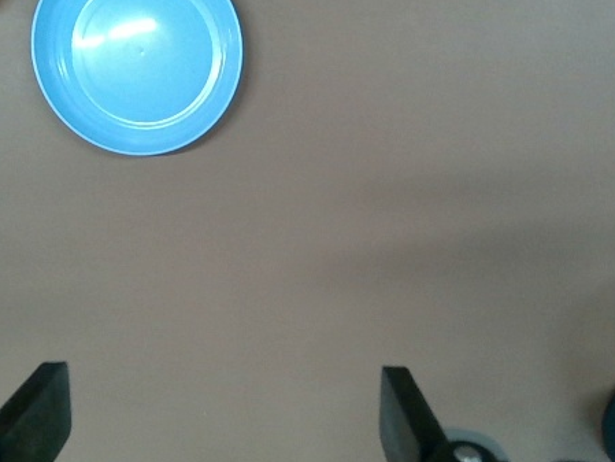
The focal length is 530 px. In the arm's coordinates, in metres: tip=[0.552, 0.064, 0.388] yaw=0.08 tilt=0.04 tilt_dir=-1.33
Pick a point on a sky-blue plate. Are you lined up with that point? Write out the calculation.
Sky-blue plate: at (137, 47)
Where the gripper would land: (248, 183)
Gap right in the image ≈ -0.105 m
Gap up in the image ≈ 0.137 m
Image right, in the arm's axes = (cos(yaw), sin(yaw)) = (cos(0.08), sin(0.08)) = (0.997, 0.080)
Image up, in the arm's axes = (-sin(yaw), cos(yaw)) = (-0.080, 0.997)
Move = gap right × image right + gap up × image up = -0.105 × (0.997, 0.080) + 0.137 × (-0.080, 0.997) = (-0.116, 0.128) m
New position = tip + move = (0.552, 0.064) + (-0.116, 0.128) = (0.436, 0.192) m
Distance to move = √((-0.116)² + 0.128²) = 0.173 m
Lined up (within 0.02 m)? 0.173 ≥ 0.02, so no
